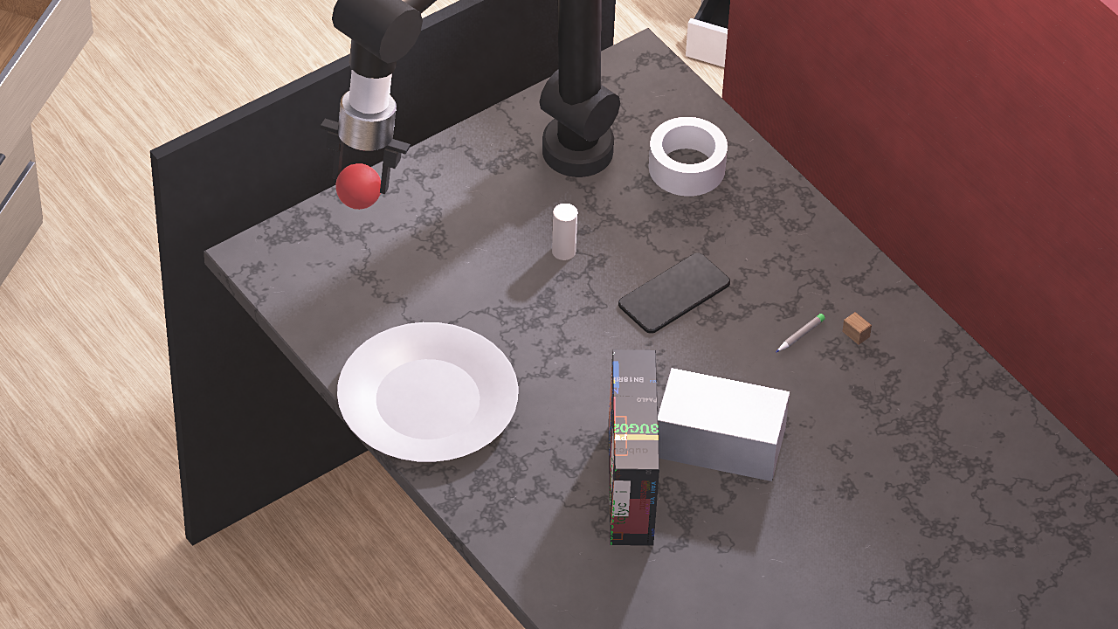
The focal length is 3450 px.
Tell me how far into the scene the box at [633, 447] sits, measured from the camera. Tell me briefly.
Roughly 4.37 meters from the viewpoint.
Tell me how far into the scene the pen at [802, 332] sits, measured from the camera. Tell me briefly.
Roughly 4.70 meters from the viewpoint.
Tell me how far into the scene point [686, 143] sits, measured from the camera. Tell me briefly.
Roughly 4.93 meters from the viewpoint.
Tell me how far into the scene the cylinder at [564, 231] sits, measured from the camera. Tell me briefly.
Roughly 4.74 meters from the viewpoint.
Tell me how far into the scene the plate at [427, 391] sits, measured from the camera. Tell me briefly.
Roughly 4.62 meters from the viewpoint.
